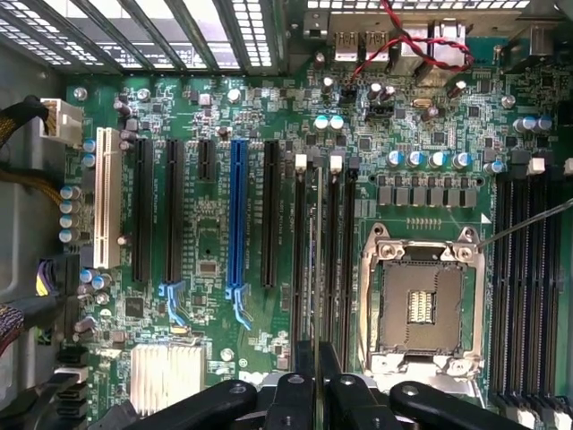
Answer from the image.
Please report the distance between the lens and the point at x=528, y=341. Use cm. The camera is separated from the point at x=528, y=341 by 21.7 centimeters.
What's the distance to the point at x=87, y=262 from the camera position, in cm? Relative to the camera, the point at x=87, y=262 sits at a depth of 22.6 centimeters.
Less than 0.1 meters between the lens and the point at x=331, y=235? Nope.
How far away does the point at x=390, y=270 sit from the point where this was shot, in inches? The range from the camera to the point at x=390, y=270 is 8.7 inches.
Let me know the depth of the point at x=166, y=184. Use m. The point at x=166, y=184 appears at a camera distance of 0.220 meters.
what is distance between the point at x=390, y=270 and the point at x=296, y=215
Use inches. In the real scene, the point at x=390, y=270 and the point at x=296, y=215 are separated by 2.7 inches, point to point.
